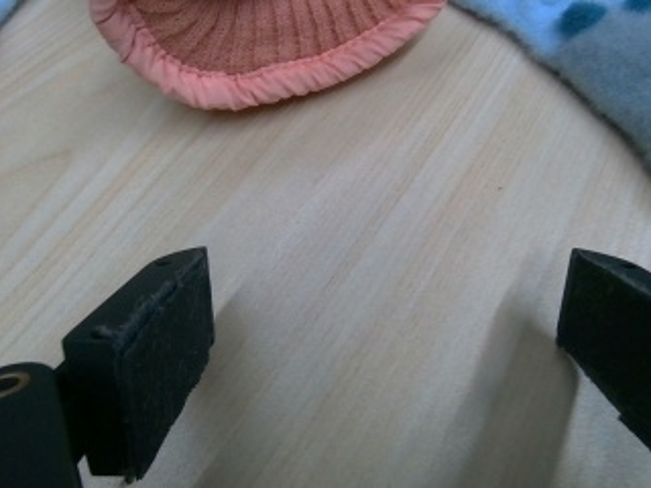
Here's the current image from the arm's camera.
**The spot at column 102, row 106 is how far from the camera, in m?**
0.137 m

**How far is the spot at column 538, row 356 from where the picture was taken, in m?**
0.100 m

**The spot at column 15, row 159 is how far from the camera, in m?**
0.129 m

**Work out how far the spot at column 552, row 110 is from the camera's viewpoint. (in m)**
0.131 m

